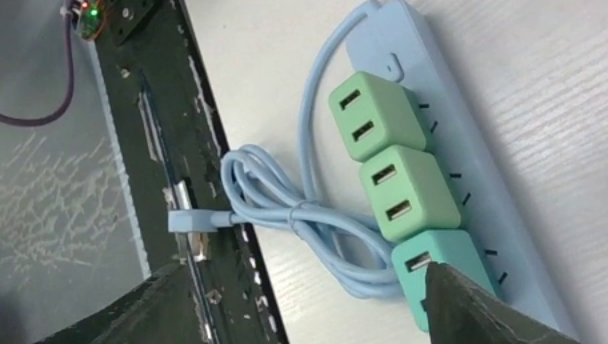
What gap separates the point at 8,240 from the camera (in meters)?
0.671

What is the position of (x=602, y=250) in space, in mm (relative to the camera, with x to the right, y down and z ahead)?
(139, 37, 264)

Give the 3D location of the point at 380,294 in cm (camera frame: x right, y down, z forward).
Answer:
(4.1, 6.6, 30.4)

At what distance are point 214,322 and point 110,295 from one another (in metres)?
0.141

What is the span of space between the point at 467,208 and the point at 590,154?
2.48 inches

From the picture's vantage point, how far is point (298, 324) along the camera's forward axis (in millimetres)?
377

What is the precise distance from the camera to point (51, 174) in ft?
2.018

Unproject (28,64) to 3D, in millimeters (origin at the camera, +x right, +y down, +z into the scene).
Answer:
(-319, -123, 680)

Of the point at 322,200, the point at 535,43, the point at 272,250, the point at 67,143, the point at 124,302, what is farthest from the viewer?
the point at 67,143

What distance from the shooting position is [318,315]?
36.7 cm

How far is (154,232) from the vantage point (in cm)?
48.5

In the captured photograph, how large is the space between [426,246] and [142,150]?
33.4cm

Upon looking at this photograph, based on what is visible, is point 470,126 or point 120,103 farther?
point 120,103

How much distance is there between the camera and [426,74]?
0.995ft

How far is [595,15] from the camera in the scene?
0.916ft

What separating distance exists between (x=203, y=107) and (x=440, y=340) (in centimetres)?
36.6

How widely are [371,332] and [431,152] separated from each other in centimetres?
11.9

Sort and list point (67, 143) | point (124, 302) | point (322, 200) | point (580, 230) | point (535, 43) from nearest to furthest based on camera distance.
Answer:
point (124, 302), point (580, 230), point (535, 43), point (322, 200), point (67, 143)

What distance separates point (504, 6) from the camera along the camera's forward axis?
0.310 metres

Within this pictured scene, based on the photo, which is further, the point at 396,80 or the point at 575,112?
the point at 396,80

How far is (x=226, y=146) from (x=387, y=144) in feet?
0.696

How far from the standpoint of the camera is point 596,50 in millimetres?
277

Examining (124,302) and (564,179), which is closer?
(124,302)
